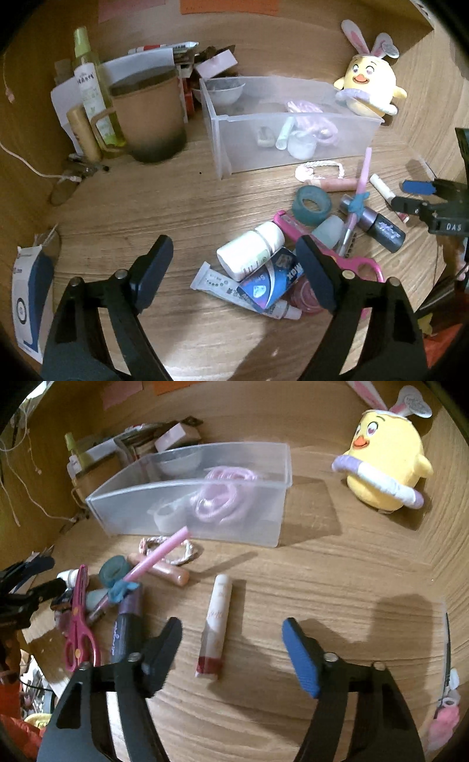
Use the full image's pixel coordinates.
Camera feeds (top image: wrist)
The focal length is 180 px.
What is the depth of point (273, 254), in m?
0.128
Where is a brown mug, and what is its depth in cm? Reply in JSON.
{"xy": [146, 116], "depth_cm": 17.5}
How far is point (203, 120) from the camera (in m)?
0.306
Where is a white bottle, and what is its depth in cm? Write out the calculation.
Position in the image: (250, 254)
Edges: (241, 234), (263, 264)
Apparent span = sqrt((263 - 241)^2 + (264 - 234)^2) = 37 px
True span ≈ 2.7 cm
Depth = focal length * true span / apparent span = 180 * 2.7 / 37 = 13.1 cm
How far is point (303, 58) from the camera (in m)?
0.335
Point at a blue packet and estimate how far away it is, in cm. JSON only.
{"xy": [272, 281], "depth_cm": 11.2}
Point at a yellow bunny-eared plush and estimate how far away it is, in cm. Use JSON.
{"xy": [369, 88], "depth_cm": 27.7}
